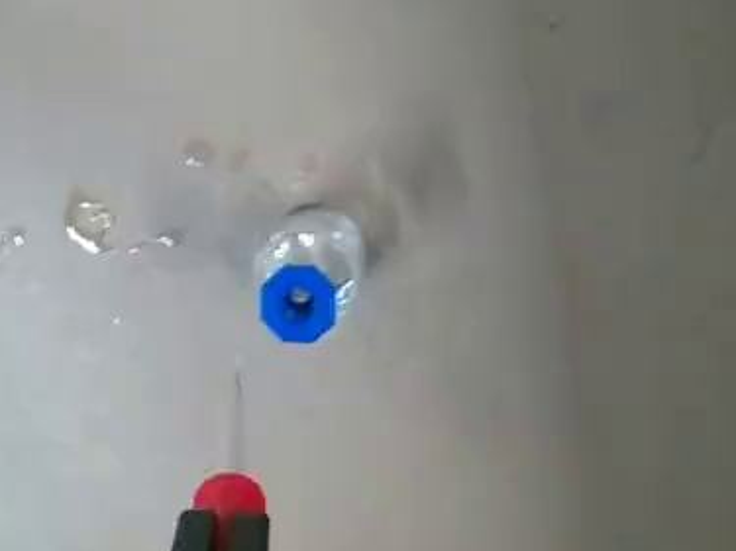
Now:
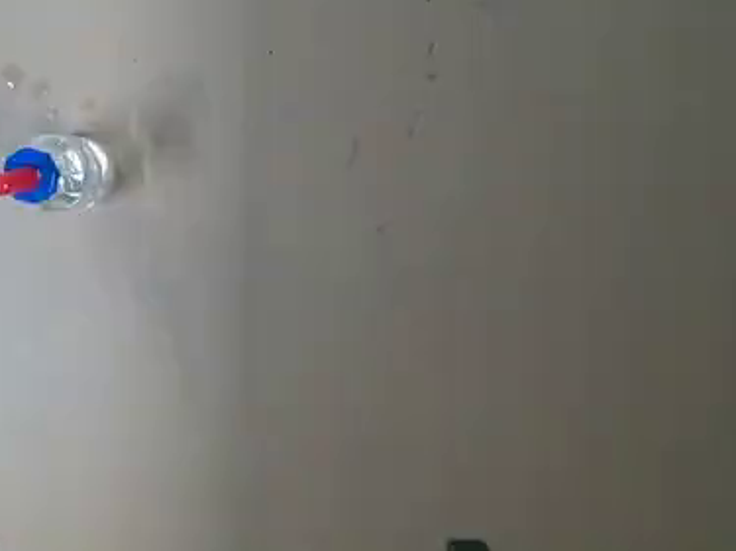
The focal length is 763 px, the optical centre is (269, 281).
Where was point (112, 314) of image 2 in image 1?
[398, 425]
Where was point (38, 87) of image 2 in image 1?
[236, 157]
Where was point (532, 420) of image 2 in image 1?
out of view
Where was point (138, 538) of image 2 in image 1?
out of view
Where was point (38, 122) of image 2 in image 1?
[246, 203]
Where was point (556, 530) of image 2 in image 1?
out of view
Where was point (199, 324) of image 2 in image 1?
[519, 414]
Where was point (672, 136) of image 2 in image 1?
out of view
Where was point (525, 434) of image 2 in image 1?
out of view
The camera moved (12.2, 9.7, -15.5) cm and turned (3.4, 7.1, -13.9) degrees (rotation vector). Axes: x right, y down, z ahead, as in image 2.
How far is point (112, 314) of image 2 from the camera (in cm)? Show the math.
In image 1: (398, 425)
Lens distortion: small
With the camera's turn undone = (398, 425) rotated by (-3.4, -7.1, 13.9) degrees = (260, 486)
Disparity in y = 486 - 314 = 172 px
Pixels from centre = 486 - 281 = 205 px
Depth = (focal length * move down - pixels from centre * move ahead) / disparity = (763 * 9.7 - 205 * (-15.5)) / 172 = (7401.1 - (-3177.5)) / 172 = 10578.6 / 172 = 61.5 cm
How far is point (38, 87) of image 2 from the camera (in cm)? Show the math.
In image 1: (236, 157)
Lens distortion: small
With the camera's turn undone = (236, 157) rotated by (-3.4, -7.1, 13.9) degrees = (167, 186)
Disparity in x = 167 - 38 = 129 px
Pixels from centre = 167 - 269 = -102 px
Depth = (focal length * move right - pixels from centre * move ahead) / disparity = (763 * 12.2 - (-102) * (-15.5)) / 129 = (9308.6 - 1581) / 129 = 7727.6 / 129 = 59.9 cm
